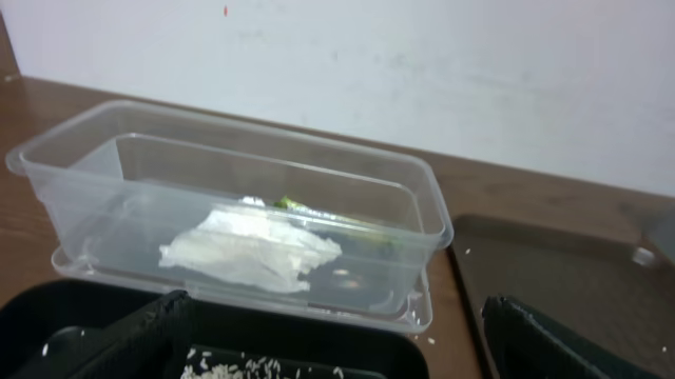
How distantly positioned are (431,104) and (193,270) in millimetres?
459

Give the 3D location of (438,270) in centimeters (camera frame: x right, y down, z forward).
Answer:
(10.5, 8.5, 36.6)

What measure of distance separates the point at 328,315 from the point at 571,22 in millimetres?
553

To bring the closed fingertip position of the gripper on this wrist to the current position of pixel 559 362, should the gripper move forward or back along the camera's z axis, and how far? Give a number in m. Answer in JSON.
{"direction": "back", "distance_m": 0.031}

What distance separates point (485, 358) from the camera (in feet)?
0.922

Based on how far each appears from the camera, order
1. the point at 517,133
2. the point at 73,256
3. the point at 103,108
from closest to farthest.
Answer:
the point at 73,256 → the point at 103,108 → the point at 517,133

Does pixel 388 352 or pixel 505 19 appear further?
pixel 505 19

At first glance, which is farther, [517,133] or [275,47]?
[517,133]

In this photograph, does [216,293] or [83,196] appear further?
[216,293]

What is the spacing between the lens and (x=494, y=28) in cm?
51.7

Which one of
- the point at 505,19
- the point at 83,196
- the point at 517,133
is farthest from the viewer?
the point at 517,133

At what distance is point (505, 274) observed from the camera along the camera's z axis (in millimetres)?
377

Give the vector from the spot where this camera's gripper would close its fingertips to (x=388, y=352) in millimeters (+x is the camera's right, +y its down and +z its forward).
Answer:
(36, 83, 149)

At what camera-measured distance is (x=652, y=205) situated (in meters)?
0.603

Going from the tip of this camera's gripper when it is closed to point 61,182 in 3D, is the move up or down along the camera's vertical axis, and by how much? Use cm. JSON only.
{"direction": "up", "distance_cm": 3.9}

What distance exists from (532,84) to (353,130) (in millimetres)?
303

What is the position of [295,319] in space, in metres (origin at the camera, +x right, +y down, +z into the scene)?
(-0.031, 0.092, 0.242)

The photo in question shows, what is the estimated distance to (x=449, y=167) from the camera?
0.586 m

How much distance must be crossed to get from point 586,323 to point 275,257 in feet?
1.027

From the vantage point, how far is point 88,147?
0.300 meters

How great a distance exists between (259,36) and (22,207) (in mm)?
379

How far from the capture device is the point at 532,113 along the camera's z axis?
583 millimetres

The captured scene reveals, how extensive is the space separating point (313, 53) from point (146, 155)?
0.309 m

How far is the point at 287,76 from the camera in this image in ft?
1.861

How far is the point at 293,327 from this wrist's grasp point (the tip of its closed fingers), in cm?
16.5

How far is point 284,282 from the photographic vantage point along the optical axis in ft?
0.935

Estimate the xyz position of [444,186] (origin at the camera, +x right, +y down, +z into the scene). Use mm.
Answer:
(161, -5, 526)
